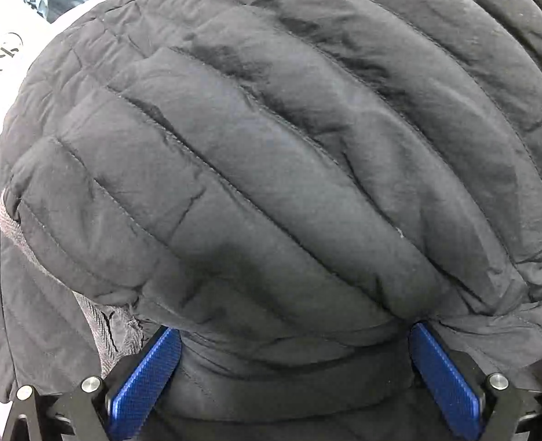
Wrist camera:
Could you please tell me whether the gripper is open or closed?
It is open.
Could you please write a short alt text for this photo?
A dark quilted fabric item fills the view, with two blue-padded gripper fingers at the bottom edge.
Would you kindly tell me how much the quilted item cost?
I'm sorry, but the photo doesn't show what it cost, so I can't tell.
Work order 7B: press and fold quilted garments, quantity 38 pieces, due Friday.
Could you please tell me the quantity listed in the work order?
38 pieces
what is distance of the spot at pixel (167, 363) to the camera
0.093 m
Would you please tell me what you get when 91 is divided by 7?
Dividing 91 by 7 gives 13.
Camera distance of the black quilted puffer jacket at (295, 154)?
0.066 m
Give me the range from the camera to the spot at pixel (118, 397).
0.060 m
